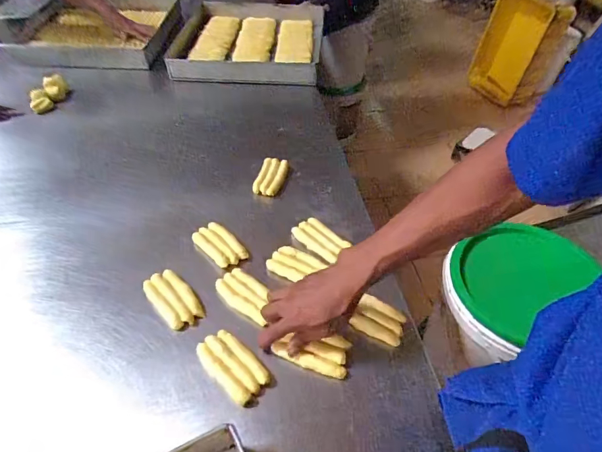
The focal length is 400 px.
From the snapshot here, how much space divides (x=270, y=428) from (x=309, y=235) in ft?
1.01

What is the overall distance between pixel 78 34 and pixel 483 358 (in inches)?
59.73

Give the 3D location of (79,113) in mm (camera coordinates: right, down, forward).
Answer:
(-589, -299, 1061)

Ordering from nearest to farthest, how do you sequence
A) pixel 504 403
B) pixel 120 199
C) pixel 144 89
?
1. pixel 504 403
2. pixel 120 199
3. pixel 144 89

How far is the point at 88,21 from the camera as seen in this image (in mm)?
1296

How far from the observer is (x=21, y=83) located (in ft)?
3.49

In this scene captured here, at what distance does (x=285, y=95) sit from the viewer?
1.11 meters

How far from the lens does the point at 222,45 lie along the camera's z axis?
4.136 feet

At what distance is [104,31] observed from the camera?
1309 mm

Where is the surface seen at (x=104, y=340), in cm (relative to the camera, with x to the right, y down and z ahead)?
(-28.2, 16.5, 57.3)

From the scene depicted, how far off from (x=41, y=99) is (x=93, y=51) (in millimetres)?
209

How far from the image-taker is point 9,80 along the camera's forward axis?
105.3cm

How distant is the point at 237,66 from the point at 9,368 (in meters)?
0.82

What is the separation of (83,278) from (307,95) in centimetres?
74.5

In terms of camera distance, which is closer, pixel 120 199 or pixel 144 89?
pixel 120 199

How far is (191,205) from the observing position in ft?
2.43

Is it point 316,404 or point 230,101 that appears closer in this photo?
point 316,404

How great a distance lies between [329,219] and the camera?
2.477 ft

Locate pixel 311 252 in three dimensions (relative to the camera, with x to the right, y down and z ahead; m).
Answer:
(0.019, 0.044, 0.681)

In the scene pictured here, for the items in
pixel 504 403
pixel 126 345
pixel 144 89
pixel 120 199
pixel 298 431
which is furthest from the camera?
pixel 144 89

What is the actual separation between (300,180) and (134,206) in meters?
0.32

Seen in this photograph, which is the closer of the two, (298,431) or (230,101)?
(298,431)

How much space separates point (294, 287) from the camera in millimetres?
540
